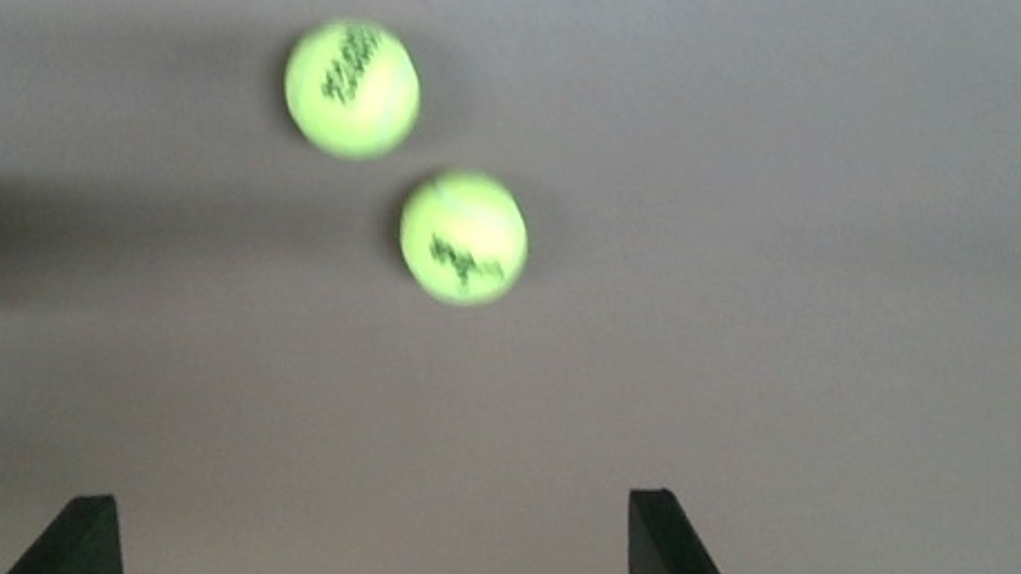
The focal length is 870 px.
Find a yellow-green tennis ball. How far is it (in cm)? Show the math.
Pixel: (463, 228)
Edges: (463, 173), (463, 302)
Apparent size = 302 − 173 = 129 px
Real size ≈ 6.9 cm
Distance from the camera = focal length × real size ÷ apparent size = 870 × 6.9 ÷ 129 = 46.5 cm
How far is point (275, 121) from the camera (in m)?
0.48
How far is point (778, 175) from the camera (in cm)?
51.3
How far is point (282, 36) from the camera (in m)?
0.47
